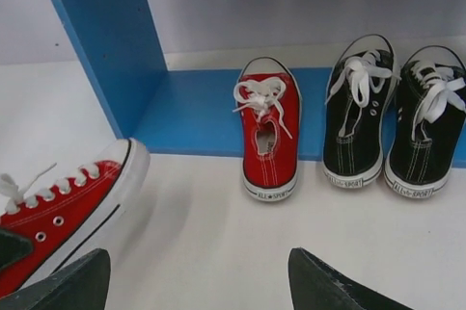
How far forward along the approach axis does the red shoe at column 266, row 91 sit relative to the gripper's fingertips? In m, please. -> 0.343
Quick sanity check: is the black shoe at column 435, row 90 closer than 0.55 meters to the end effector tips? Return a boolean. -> True
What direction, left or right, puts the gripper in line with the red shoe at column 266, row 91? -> right
